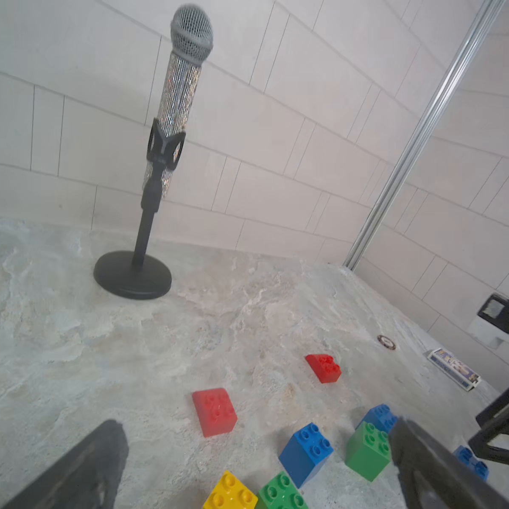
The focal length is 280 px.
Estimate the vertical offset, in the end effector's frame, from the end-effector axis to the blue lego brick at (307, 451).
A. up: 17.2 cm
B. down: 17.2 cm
B

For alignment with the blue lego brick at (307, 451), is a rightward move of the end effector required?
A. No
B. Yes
B

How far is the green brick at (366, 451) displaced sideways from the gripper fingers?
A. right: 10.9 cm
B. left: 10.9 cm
A

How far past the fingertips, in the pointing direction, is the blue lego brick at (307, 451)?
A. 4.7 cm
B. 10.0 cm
B

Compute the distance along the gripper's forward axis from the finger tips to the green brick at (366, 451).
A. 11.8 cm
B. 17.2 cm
A

